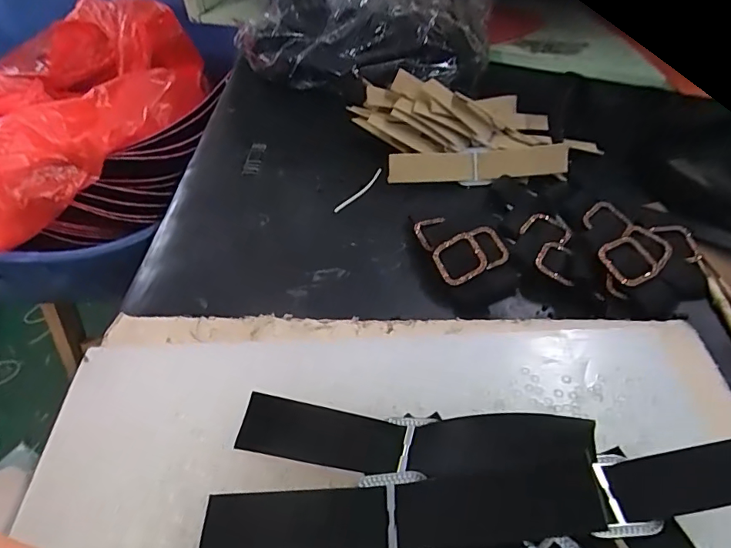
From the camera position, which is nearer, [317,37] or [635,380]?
[635,380]

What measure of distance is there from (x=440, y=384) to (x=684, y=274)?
0.19 metres

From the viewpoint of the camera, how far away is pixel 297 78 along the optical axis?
475 millimetres

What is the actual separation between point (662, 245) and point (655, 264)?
23 millimetres

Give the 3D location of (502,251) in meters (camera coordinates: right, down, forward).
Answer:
(0.085, -0.014, 0.304)

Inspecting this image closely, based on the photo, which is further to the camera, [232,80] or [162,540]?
[232,80]

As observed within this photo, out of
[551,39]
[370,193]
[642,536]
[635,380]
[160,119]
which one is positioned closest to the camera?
[642,536]

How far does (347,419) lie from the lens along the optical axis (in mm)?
187

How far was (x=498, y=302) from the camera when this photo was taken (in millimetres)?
298

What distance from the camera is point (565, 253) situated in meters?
0.31

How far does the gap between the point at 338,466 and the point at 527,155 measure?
286mm

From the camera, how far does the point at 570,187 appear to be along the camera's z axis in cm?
33.1

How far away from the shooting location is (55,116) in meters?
0.44

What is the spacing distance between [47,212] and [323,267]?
28.4 centimetres

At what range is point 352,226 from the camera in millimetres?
345

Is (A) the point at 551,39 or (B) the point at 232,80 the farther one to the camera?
(A) the point at 551,39

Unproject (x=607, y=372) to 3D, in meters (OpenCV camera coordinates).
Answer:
(0.103, 0.042, 0.209)

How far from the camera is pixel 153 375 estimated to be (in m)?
0.21

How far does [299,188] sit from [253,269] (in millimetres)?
83

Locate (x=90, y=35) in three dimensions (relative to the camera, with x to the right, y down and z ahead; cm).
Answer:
(-35.0, -30.3, 62.7)

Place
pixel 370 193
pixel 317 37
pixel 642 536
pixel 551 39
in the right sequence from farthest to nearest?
1. pixel 551 39
2. pixel 317 37
3. pixel 370 193
4. pixel 642 536

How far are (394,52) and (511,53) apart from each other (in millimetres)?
156

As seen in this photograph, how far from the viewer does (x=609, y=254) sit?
283 mm
